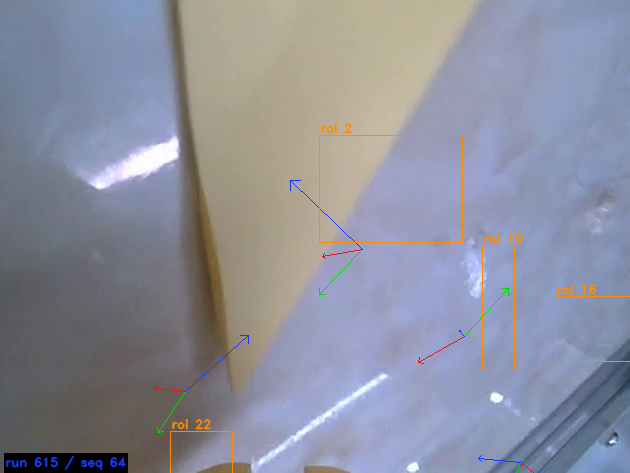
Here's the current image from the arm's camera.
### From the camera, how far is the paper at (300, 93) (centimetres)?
7.9 cm

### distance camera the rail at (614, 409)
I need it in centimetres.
32.4 cm

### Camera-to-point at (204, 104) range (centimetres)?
7.0 cm

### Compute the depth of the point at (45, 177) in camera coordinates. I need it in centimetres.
6.0 cm

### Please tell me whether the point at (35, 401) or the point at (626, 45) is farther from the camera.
the point at (626, 45)

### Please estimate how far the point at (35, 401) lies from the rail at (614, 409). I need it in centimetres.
33.0 cm

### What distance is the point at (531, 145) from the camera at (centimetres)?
13.0 cm

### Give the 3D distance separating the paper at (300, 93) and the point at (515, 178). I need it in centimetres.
6.9 cm

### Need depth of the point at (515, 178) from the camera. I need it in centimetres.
13.1 cm

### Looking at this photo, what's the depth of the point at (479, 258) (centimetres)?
13.7 cm

